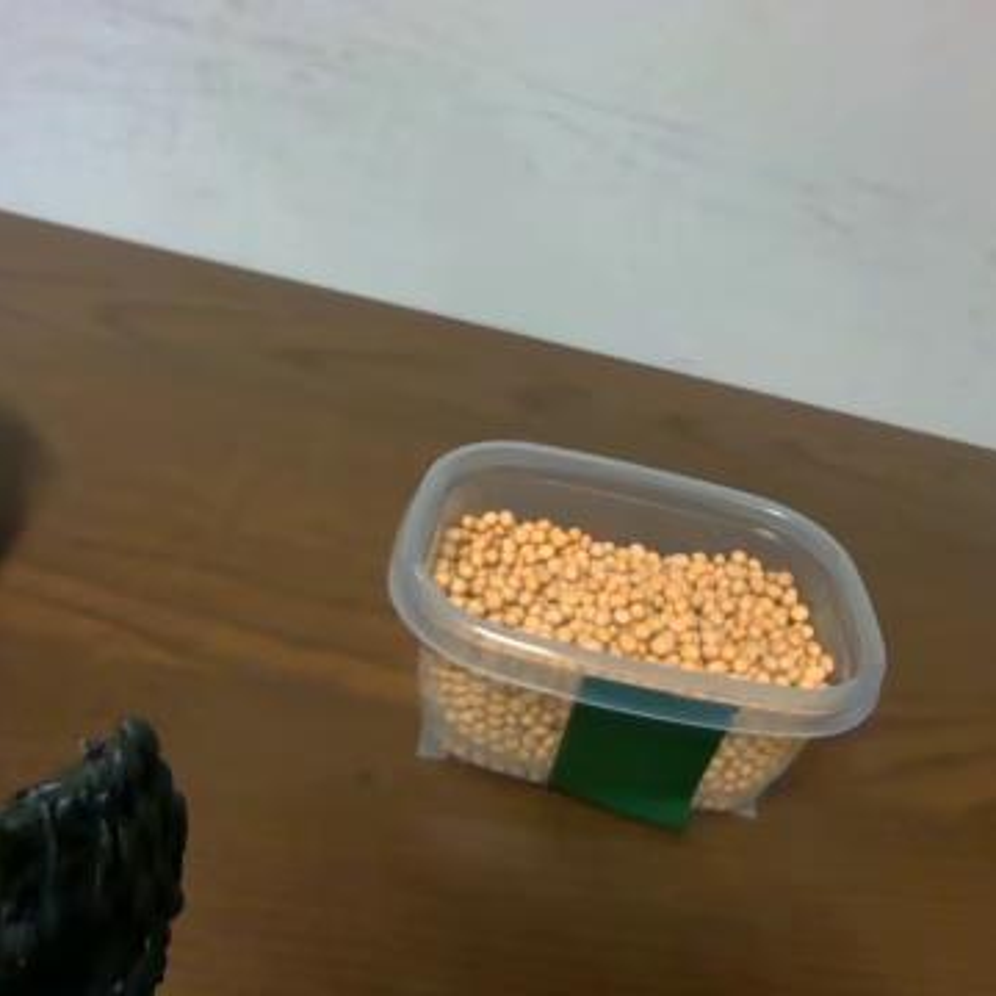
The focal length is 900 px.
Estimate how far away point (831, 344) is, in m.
0.620
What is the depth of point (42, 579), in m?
0.325
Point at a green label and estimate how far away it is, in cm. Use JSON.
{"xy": [629, 764], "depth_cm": 28.0}
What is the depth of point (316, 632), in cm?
33.3
